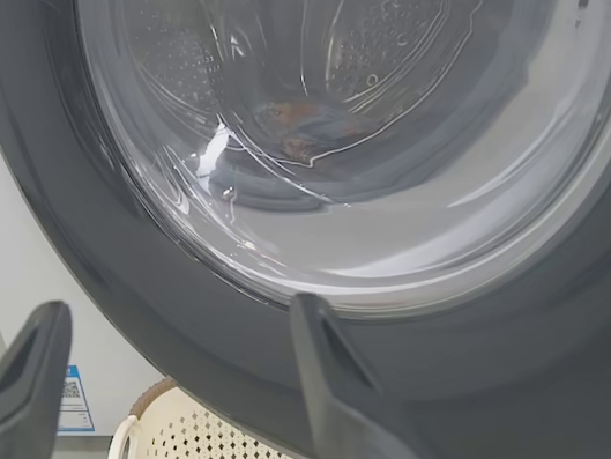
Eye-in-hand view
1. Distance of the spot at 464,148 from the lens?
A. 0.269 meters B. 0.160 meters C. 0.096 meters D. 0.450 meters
D.
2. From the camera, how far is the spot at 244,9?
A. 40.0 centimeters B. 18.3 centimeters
A.
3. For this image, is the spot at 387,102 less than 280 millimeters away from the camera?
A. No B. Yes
A.
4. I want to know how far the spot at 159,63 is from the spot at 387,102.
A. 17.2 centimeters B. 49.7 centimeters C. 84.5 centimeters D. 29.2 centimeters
A.
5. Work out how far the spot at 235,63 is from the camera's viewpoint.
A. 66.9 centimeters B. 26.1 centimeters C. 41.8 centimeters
C.
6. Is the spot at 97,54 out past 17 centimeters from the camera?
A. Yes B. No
A.
